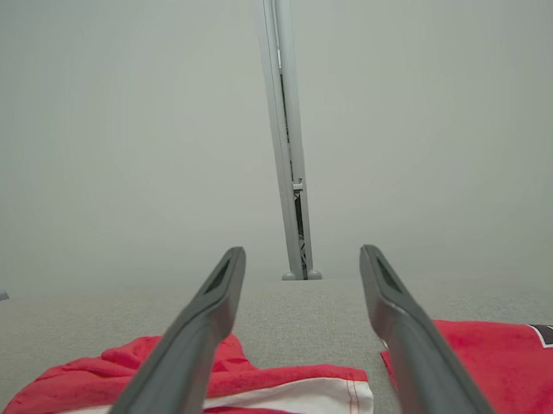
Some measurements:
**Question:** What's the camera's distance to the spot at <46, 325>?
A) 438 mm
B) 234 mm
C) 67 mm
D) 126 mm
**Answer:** A) 438 mm

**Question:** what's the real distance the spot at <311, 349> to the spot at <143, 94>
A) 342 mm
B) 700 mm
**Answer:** B) 700 mm

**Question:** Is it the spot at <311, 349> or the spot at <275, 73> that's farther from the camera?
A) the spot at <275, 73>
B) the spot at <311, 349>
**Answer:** A) the spot at <275, 73>

